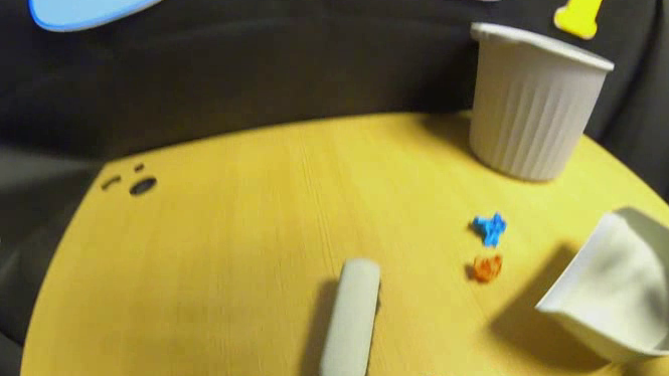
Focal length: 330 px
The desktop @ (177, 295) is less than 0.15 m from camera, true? No.
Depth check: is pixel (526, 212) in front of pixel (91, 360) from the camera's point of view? No.
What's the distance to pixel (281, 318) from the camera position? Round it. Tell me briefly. Pixel (281, 318) sits about 0.30 m away.
